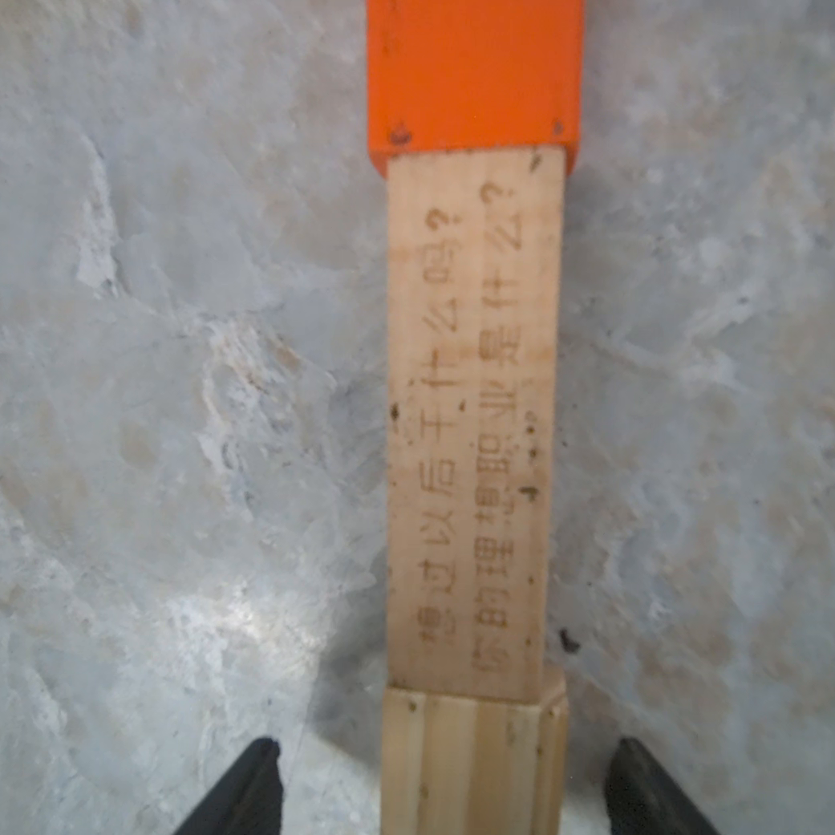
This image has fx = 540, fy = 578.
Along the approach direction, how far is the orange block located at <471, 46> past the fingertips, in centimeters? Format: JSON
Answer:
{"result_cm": 2.4}
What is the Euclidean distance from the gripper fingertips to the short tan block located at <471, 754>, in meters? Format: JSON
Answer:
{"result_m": 0.012}
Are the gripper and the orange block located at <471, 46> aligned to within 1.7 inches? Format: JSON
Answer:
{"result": false}
